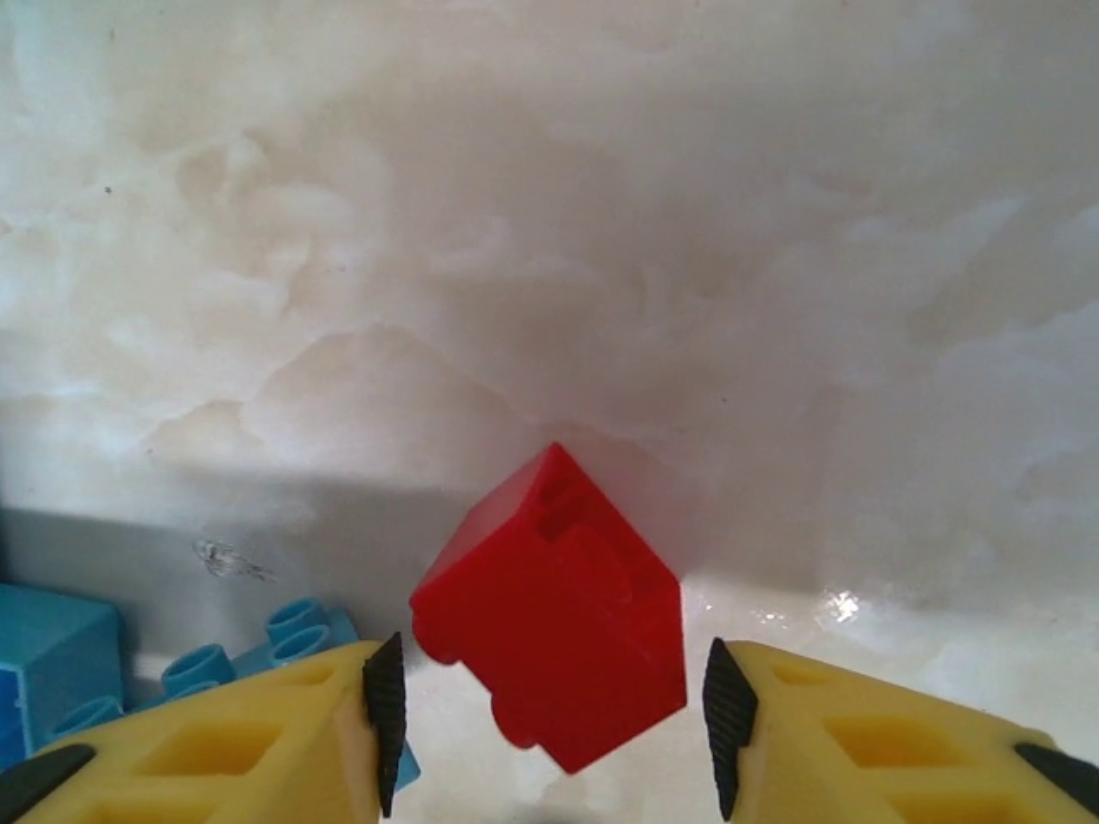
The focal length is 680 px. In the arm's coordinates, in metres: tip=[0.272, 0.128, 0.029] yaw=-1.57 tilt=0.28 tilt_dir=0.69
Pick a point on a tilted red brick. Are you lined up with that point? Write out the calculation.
Tilted red brick: pixel (550, 637)
Spot straight below the gripper: (554, 674)
Offset right in the image ≈ 0.001 m
Offset up in the image ≈ 0.010 m
Image right, in the arm's axes = (cos(yaw), sin(yaw)) = (cos(-1.57), sin(-1.57)) = (0.001, -1.000)
Image up, in the arm's axes = (-sin(yaw), cos(yaw)) = (1.000, 0.001)
Move = offset right · image right + offset up · image up = 0.001 · (0.001, -1.000) + 0.010 · (1.000, 0.001) = (0.010, -0.001) m
Target = tip + move = (0.272, 0.128) + (0.010, -0.001) = (0.282, 0.127) m
Distance to move = √(0.010² + (-0.001)²) = 0.010 m
Lined up (within 0.02 m)? 0.010 < 0.02, so yes
